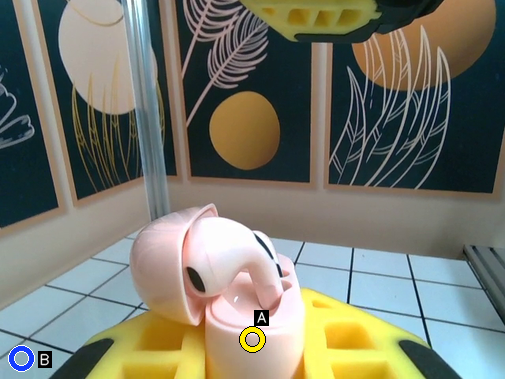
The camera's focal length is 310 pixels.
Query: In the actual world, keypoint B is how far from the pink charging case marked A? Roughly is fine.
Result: around 47 centimeters
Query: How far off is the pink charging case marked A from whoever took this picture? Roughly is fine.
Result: around 5 centimeters
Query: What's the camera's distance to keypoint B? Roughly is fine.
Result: around 38 centimeters
